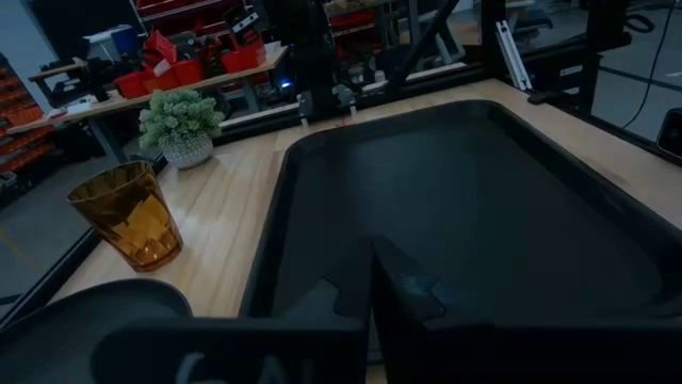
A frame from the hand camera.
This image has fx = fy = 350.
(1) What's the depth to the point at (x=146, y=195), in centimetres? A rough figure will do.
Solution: 38cm
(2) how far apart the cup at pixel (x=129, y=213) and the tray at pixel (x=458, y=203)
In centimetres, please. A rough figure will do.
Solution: 36cm
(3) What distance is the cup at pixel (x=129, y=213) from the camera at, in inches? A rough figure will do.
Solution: 15in
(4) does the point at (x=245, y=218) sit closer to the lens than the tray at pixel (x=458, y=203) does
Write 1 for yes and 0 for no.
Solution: 0
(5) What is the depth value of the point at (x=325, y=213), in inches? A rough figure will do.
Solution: 17in
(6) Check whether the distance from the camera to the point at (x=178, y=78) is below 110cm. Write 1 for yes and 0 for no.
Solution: 0
